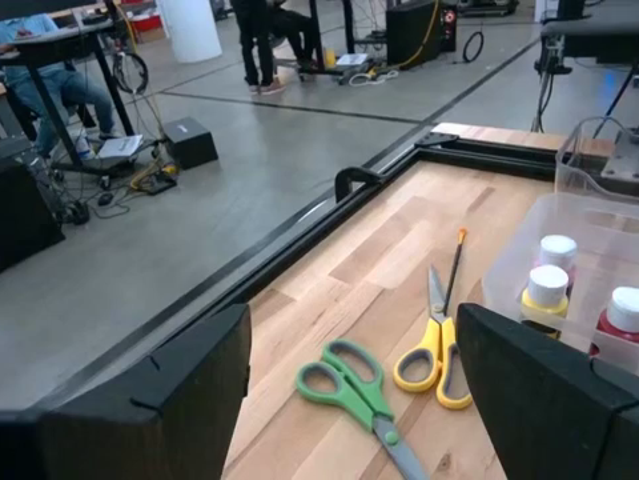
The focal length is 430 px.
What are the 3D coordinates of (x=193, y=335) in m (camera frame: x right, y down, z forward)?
(-0.025, 0.019, 0.085)

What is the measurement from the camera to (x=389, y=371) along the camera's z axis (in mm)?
411

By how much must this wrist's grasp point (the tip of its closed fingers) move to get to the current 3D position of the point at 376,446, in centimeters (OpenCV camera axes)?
(3.7, 14.8, 24.1)

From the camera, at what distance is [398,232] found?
0.602 m

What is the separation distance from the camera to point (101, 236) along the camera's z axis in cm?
261.9

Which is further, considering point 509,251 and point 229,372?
point 509,251

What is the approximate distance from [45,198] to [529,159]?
267.6cm

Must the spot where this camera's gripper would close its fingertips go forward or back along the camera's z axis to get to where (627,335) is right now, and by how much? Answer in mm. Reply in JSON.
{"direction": "forward", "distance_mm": 196}

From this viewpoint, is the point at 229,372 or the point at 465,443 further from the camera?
the point at 465,443

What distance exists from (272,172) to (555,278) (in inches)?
111.32

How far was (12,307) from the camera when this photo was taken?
211.4 cm

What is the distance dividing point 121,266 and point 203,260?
0.463m

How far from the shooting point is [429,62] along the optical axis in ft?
16.378

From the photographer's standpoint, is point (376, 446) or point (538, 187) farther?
point (538, 187)

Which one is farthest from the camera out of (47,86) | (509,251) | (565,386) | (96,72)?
(96,72)

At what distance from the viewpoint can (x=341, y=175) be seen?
708 mm

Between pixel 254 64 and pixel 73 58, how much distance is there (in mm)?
2152

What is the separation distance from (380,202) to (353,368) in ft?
1.077

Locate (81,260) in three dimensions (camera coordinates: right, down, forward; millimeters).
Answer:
(-1336, 116, 2404)

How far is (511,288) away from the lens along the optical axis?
37.2 cm

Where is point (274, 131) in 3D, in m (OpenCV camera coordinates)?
(-0.390, -0.948, 3.784)

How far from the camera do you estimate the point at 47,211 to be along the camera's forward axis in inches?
98.06

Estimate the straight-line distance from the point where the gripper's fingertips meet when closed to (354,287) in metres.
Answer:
0.413

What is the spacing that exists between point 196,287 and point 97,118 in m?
2.151

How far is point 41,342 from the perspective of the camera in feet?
6.112

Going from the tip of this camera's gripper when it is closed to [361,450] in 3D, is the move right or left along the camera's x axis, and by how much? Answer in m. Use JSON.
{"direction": "right", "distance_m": 0.025}

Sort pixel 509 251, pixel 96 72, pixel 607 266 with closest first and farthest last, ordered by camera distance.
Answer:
pixel 509 251, pixel 607 266, pixel 96 72
